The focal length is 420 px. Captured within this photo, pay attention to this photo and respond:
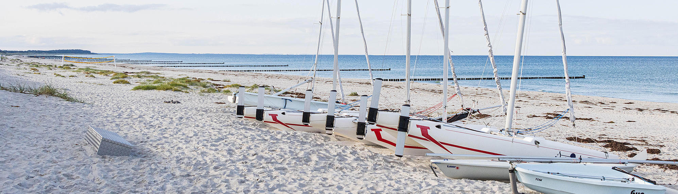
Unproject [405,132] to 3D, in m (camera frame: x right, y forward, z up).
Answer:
(1.37, 8.60, -0.73)

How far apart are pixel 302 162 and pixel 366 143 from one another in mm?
2772

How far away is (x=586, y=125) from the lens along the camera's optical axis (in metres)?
15.7

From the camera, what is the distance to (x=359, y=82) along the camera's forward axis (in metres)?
41.7

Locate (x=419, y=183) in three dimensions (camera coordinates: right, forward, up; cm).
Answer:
(139, 724, -149)

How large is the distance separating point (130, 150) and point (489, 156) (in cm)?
715

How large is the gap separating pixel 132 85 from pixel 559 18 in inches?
823

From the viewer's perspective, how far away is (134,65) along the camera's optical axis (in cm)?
6962

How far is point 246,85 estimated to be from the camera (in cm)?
3030

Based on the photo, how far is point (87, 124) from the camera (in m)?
10.2

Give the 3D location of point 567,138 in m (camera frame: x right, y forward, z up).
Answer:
(7.05, 13.02, -1.27)

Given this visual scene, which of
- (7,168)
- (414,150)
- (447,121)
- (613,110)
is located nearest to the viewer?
(7,168)

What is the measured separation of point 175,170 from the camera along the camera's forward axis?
7156mm

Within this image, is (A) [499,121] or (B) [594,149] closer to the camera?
(B) [594,149]

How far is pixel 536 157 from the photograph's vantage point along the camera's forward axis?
870 cm

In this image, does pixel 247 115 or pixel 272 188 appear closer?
pixel 272 188

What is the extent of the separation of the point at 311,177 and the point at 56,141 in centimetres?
516

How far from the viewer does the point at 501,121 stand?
52.2 feet

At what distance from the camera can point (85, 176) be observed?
6.34 metres

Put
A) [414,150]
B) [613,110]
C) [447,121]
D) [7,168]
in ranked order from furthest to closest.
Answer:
[613,110], [447,121], [414,150], [7,168]

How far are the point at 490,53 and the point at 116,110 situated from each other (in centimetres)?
1178

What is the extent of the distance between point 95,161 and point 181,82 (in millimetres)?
18241

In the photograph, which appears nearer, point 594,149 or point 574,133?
point 594,149
